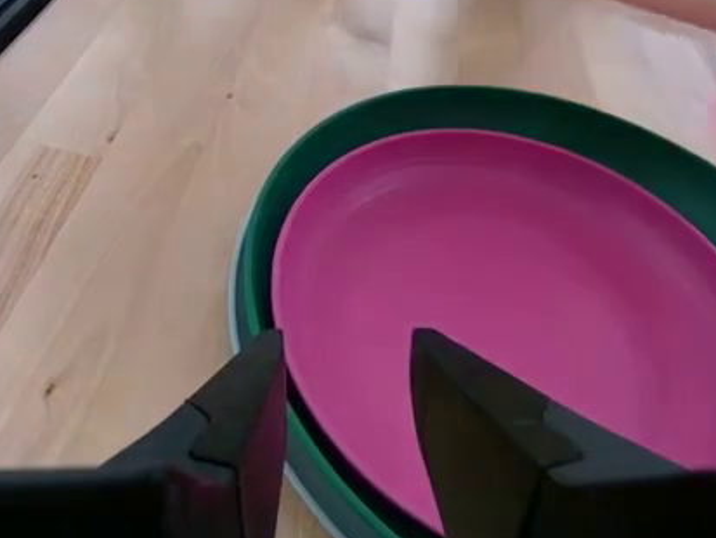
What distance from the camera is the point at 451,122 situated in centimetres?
28.9

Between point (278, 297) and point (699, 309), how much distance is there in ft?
0.568

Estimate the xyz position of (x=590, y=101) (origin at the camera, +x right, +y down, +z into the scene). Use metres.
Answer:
(0.148, -0.108, 0.385)

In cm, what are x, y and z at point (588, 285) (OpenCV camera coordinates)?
(9.9, 0.7, 25.8)

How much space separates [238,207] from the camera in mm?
270

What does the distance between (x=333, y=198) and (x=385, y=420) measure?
9.7 centimetres

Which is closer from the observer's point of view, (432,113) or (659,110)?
(432,113)

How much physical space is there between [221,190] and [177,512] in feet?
0.821

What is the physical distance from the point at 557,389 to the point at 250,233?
0.131 meters

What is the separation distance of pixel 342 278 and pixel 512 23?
0.984ft

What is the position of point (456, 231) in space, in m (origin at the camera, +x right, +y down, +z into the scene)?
(0.044, -0.017, 0.263)

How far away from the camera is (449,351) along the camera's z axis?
0.096 m

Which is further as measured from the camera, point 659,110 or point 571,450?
point 659,110

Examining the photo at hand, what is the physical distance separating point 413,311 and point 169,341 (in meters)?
0.099

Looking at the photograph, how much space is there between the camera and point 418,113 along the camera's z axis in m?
0.282

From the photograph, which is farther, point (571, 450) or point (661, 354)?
point (661, 354)

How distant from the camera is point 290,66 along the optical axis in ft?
1.159

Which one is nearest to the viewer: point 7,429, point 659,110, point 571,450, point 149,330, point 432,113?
point 571,450

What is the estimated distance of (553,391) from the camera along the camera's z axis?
0.735ft

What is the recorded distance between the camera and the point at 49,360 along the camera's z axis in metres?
0.202

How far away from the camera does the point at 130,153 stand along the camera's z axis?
0.281m

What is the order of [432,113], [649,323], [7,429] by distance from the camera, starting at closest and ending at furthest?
[7,429]
[649,323]
[432,113]

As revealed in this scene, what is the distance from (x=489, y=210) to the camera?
272mm
